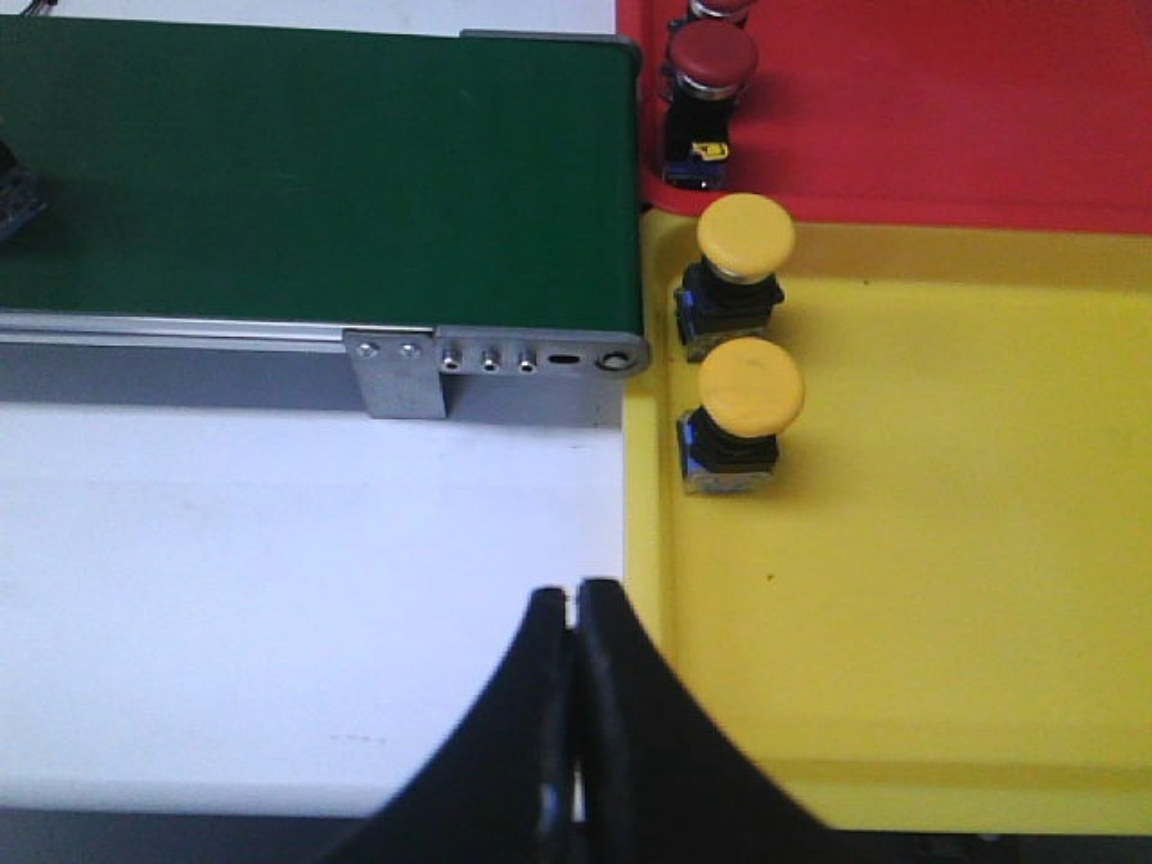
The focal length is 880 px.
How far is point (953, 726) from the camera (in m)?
0.331
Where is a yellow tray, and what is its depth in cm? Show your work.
Location: (909, 621)
Edges: (888, 227), (888, 827)
Size in the image = 827 - 227 = 600 px
Actual size ≈ 24.9 cm
Distance = focal length × actual size / size in the image = 880 × 24.9 / 600 = 36.5 cm
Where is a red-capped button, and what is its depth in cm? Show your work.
Location: (713, 53)
Edges: (670, 54), (756, 54)
Size in the image = 756 - 670 = 86 px
Actual size ≈ 3.7 cm
Distance = focal length × actual size / size in the image = 880 × 3.7 / 86 = 37.9 cm
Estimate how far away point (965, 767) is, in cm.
32.4
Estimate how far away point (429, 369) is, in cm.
34.3
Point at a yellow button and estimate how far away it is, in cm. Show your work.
Location: (749, 378)
Edges: (699, 387), (803, 387)
Size in the image = 803 - 699 = 104 px
Actual size ≈ 3.6 cm
Distance = focal length × actual size / size in the image = 880 × 3.6 / 104 = 30.5 cm
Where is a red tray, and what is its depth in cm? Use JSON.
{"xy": [906, 112], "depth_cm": 47.3}
